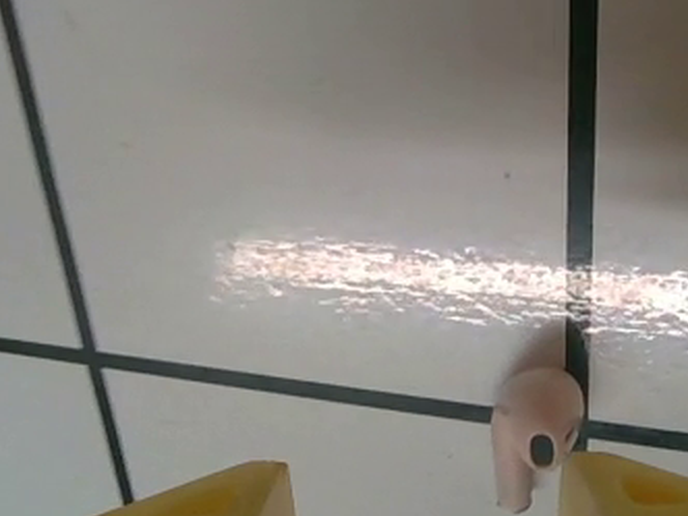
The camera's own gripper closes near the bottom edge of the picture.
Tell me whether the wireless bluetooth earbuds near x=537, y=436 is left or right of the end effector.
Right.
